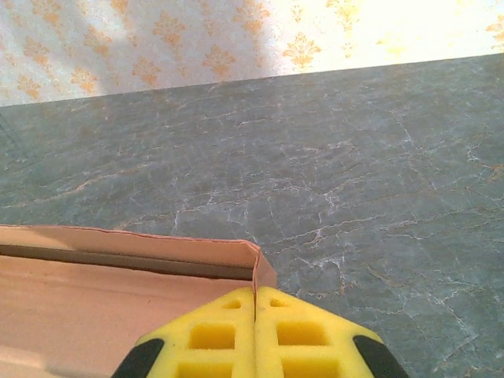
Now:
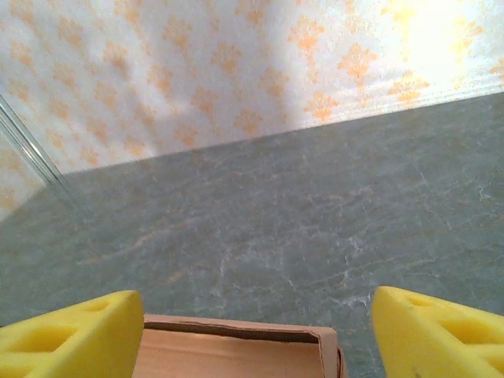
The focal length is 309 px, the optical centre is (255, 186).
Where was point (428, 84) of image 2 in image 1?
[419, 37]
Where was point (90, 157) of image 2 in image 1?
[29, 89]
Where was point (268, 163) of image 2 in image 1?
[238, 109]
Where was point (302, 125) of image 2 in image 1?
[279, 71]
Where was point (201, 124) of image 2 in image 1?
[164, 59]
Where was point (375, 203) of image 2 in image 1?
[354, 158]
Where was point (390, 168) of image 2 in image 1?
[373, 122]
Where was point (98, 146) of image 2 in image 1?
[39, 75]
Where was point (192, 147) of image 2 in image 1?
[153, 87]
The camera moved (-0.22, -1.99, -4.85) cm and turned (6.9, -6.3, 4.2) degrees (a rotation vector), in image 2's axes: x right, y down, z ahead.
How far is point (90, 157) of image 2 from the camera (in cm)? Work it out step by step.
Same point in image 1: (29, 89)
Lens distortion: small
Corrected for the turn = (29, 89) rotated by (-6.9, 6.3, -4.2) degrees = (78, 148)
Parallax in x = 78 − 90 = -12 px
Pixels from centre = 78 − 255 = -177 px
Depth = (focal length × move right − pixels from centre × move ahead) / parallax = (309 × (-0.22) − (-177) × (-4.85)) / (-12) = (-67.98 − 858.45) / (-12) = -926.43 / (-12) = 77.2 cm
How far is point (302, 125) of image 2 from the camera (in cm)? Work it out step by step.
Same point in image 1: (279, 71)
Lens distortion: small
Corrected for the turn = (279, 71) rotated by (-6.9, 6.3, -4.2) degrees = (305, 108)
Parallax in y = 108 − 125 = -17 px
Pixels from centre = 108 − 186 = -78 px
Depth = (focal length × move down − pixels from centre × move ahead) / parallax = (309 × (-1.99) − (-78) × (-4.85)) / (-17) = (-614.91 − 378.3) / (-17) = -993.21 / (-17) = 58.4 cm
